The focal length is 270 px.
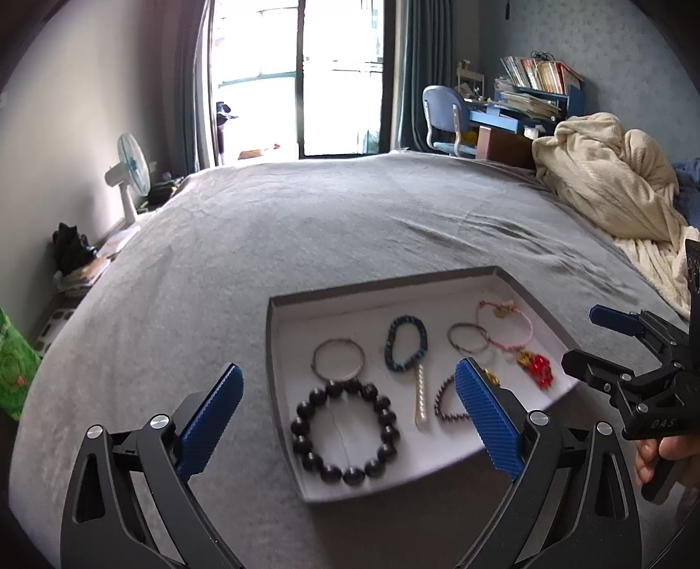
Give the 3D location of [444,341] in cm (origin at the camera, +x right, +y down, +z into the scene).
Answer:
(9.8, 5.4, 26.4)

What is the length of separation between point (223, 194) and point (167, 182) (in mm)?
1576

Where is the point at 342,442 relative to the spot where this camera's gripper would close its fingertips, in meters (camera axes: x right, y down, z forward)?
(-0.006, 0.078, 0.045)

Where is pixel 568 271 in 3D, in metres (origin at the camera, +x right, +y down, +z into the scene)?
(0.419, -0.034, 0.392)

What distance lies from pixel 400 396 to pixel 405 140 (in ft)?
7.727

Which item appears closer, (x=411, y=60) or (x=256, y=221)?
(x=256, y=221)

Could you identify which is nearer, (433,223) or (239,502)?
(239,502)

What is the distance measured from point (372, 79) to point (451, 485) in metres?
2.765

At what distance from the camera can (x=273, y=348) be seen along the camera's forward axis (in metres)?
0.226

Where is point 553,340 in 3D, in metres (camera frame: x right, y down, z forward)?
(0.233, 0.059, 0.240)

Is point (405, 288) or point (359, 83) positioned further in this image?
point (359, 83)

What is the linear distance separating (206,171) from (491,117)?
1633 mm

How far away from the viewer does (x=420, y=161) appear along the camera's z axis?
2.957 feet

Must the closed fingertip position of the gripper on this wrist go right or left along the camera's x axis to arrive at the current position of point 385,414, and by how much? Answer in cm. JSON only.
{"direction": "right", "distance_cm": 2.6}

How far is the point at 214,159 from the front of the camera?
2100 millimetres

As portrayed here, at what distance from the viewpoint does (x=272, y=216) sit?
49.0 centimetres

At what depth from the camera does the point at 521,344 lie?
0.256 metres

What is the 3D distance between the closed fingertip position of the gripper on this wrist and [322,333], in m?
0.140

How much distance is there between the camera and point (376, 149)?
235.1 cm

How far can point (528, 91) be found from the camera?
1110 mm

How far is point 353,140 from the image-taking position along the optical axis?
2.387 m

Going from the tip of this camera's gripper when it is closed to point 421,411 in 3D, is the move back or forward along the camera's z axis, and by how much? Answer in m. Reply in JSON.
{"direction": "forward", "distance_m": 0.066}

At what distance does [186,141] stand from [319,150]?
1.300 meters

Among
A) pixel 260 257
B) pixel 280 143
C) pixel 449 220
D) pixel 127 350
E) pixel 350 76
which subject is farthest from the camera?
pixel 280 143

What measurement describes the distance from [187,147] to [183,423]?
2.461m

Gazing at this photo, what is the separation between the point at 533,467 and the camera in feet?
0.151

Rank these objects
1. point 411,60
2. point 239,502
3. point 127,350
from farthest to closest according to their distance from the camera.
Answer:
1. point 411,60
2. point 127,350
3. point 239,502
